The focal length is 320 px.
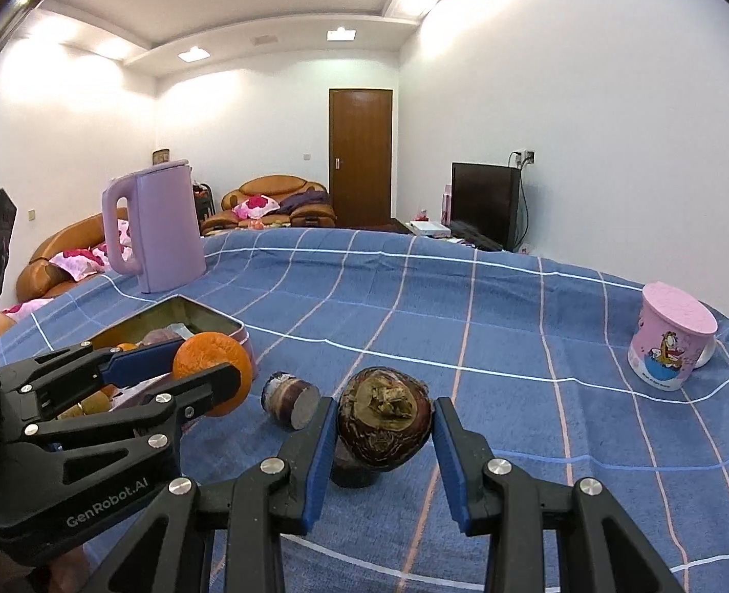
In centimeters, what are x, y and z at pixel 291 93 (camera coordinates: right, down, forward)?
(-102.7, -280.2, 358.2)

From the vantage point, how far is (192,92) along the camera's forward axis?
3.27 m

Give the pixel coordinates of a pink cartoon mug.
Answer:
[673,335]

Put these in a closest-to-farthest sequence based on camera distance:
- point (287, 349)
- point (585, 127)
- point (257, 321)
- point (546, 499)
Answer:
point (546, 499)
point (287, 349)
point (257, 321)
point (585, 127)

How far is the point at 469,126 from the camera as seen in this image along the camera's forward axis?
2.00 meters

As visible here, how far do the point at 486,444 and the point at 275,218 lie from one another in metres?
3.33

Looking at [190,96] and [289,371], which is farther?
[190,96]

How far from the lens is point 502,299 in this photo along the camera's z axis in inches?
13.84

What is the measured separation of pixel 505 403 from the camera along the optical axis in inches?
8.49

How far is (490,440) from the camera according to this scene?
0.597 ft

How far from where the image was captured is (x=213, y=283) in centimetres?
47.1

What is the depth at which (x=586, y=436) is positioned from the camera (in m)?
0.17

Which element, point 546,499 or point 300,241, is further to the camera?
point 300,241

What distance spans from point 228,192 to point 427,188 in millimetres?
2693

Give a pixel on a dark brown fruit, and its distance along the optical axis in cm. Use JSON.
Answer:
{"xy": [384, 424], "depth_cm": 10.3}

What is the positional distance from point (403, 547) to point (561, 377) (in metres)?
0.20

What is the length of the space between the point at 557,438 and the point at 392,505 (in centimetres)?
12.4

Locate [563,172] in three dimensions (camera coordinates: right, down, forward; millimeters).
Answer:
(894, -589, 1149)

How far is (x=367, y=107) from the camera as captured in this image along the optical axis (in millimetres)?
3832
